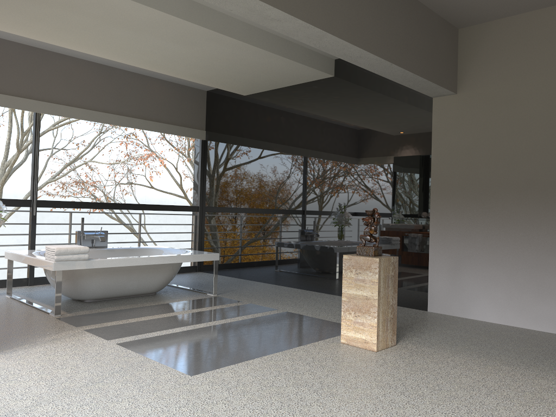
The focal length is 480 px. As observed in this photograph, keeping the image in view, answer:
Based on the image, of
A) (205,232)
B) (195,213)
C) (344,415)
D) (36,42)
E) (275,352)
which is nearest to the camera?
(344,415)

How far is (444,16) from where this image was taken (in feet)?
15.6

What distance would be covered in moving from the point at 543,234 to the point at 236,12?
11.1 feet

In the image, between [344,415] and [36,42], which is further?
[36,42]

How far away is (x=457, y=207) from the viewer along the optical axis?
16.4 feet

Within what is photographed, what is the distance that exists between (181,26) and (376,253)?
2848 millimetres

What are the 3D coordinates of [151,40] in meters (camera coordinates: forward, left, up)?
(5.08, 1.34, 1.72)

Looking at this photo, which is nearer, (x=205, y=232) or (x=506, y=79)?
(x=506, y=79)

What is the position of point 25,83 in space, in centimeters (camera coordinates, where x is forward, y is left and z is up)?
(596, 313, 149)

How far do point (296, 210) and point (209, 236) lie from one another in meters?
1.91

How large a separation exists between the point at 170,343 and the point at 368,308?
4.98 feet

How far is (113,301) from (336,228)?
276 centimetres

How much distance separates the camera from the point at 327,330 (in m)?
4.19

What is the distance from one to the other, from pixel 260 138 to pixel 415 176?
2561 mm

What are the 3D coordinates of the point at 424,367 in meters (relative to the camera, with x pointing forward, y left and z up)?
(3.24, -0.98, -1.10)

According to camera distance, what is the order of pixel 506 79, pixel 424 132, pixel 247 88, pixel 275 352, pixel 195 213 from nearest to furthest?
1. pixel 275 352
2. pixel 506 79
3. pixel 424 132
4. pixel 247 88
5. pixel 195 213

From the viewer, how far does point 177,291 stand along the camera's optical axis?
5948mm

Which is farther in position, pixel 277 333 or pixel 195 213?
pixel 195 213

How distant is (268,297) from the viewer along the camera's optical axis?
5.72m

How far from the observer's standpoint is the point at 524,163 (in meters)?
4.57

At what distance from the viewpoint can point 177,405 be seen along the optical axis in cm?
250

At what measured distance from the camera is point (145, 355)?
3.33 meters

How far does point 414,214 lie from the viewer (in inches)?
210
